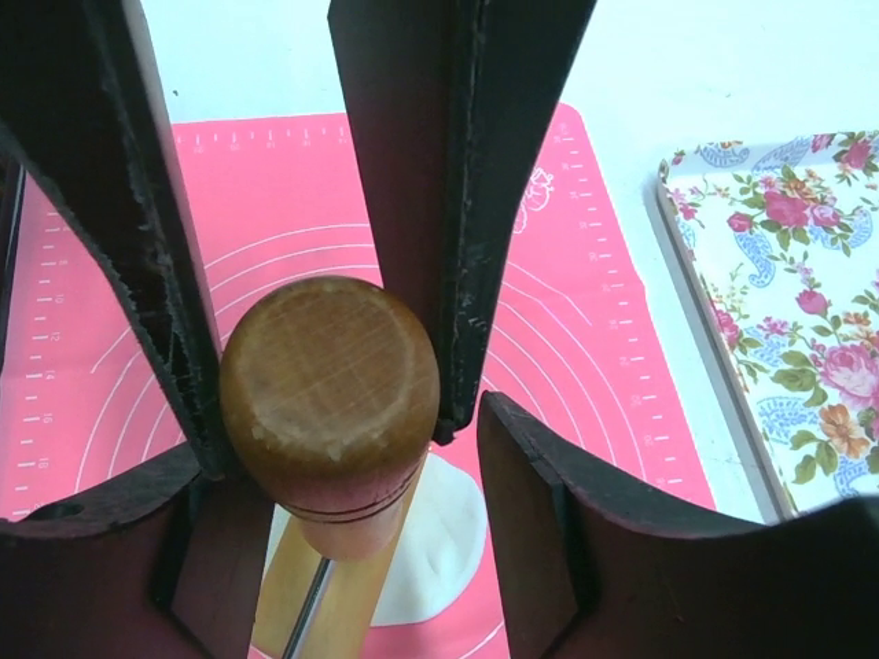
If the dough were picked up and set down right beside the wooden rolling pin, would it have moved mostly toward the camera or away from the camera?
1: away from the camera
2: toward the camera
2

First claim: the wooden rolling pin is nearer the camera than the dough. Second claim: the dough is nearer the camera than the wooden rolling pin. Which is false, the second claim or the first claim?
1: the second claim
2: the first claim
1

